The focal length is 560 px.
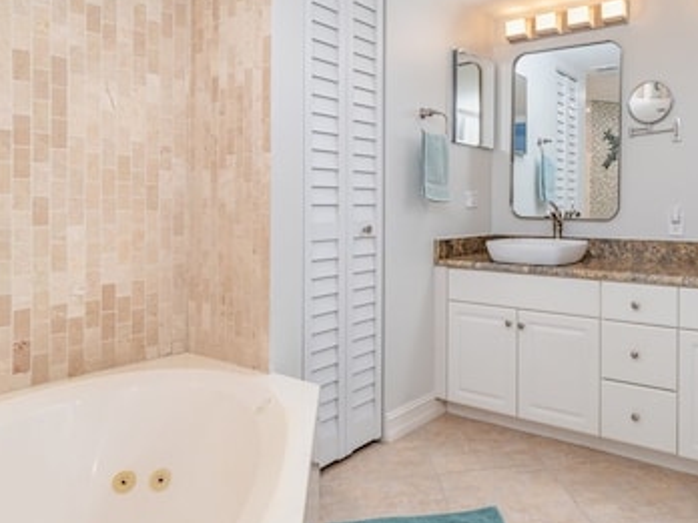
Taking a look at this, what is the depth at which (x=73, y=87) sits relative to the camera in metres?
2.16

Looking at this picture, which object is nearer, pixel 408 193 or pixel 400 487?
pixel 400 487

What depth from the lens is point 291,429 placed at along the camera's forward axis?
1646 millimetres

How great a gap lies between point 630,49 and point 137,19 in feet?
7.36

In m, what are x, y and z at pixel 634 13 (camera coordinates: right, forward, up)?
(1.45, 2.54, 1.26)

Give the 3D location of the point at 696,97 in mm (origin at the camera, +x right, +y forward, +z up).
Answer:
(1665, 2377, 784)

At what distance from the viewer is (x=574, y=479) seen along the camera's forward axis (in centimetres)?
221

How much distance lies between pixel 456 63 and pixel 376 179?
0.89 metres

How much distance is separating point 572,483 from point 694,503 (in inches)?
17.6

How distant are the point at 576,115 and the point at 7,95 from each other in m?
2.45

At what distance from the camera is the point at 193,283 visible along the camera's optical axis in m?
2.50

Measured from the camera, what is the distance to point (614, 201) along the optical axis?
270 cm

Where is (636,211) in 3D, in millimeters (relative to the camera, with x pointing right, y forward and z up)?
(1464, 2631, 249)

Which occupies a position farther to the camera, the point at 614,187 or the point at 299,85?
the point at 614,187

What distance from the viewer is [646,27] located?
2506 millimetres

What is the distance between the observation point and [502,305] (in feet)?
8.55

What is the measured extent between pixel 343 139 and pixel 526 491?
1570 mm

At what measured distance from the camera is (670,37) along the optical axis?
2.43 metres

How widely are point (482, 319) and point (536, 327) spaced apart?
288 mm

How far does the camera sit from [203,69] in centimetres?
236
